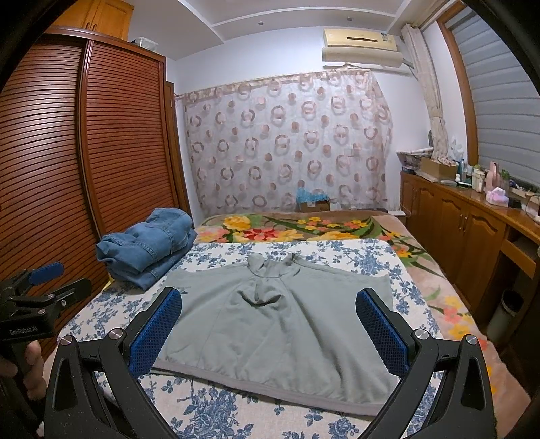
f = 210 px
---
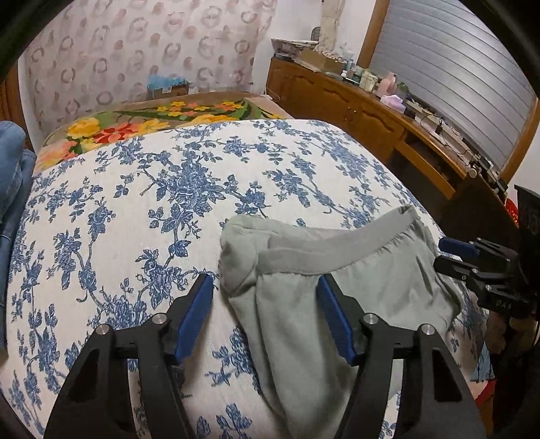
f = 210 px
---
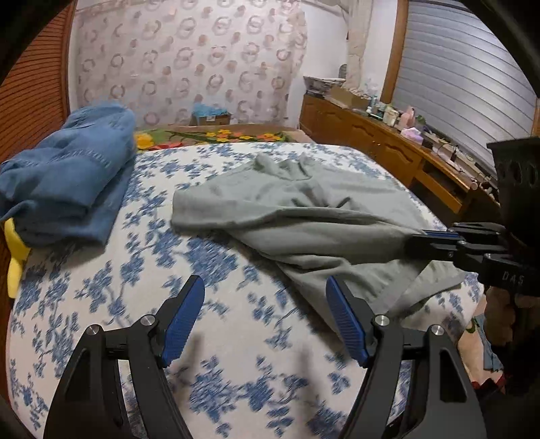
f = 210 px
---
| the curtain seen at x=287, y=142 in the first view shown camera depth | 198 centimeters |
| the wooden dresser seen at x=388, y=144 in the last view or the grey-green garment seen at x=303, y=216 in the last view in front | the grey-green garment |
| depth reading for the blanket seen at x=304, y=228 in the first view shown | 127 centimeters |
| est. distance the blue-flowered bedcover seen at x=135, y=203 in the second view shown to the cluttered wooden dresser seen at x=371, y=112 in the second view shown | 135 centimeters |
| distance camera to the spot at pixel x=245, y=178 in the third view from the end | 219 centimeters |
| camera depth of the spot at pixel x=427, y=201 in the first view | 136 centimeters |
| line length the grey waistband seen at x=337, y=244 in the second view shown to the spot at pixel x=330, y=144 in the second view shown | 21 centimeters |
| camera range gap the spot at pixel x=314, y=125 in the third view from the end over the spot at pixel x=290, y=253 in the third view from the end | 143 centimeters |
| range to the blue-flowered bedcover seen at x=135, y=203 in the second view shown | 16 centimeters |
